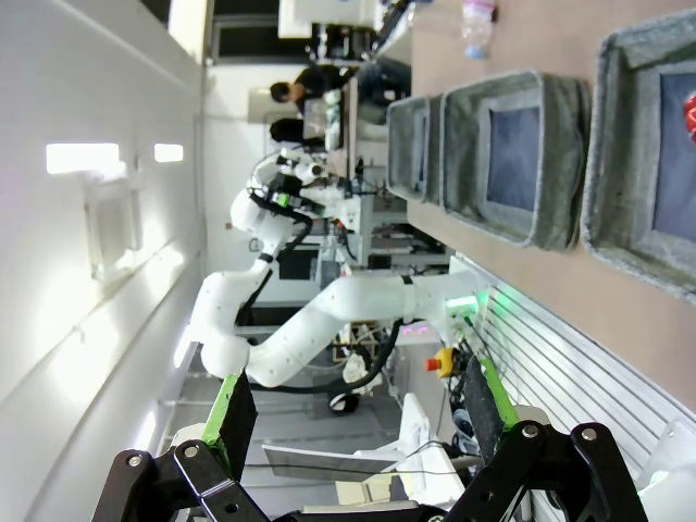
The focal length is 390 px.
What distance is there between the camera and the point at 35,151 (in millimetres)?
1707

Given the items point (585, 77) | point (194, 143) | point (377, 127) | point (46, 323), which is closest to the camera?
point (585, 77)

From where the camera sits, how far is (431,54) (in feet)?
2.867

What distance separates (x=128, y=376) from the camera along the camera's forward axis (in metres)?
2.812

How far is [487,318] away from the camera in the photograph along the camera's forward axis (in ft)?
3.076

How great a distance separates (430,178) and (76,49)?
9.197 ft

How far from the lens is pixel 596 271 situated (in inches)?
16.17

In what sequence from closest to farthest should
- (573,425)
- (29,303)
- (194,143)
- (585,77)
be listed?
(585,77) → (573,425) → (29,303) → (194,143)

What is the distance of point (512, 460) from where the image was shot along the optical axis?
8.5 cm

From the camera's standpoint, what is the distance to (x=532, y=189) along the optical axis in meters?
0.530

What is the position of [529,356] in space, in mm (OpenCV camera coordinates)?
(383, 180, 765)

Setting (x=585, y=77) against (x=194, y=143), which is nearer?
(x=585, y=77)

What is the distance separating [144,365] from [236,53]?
4.805m

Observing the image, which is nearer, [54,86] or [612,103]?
[612,103]

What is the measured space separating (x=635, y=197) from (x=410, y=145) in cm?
72.1

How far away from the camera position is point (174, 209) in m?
4.420

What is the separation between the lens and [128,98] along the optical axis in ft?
10.013

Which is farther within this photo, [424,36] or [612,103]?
[424,36]

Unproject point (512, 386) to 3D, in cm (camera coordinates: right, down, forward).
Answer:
(37.4, 26.2, 81.8)

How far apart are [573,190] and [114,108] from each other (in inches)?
138.05

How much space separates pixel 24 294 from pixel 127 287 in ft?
4.555

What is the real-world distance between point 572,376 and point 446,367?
1.665 feet

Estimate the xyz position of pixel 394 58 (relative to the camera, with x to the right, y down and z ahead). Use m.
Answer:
(0.258, -1.153, 1.942)
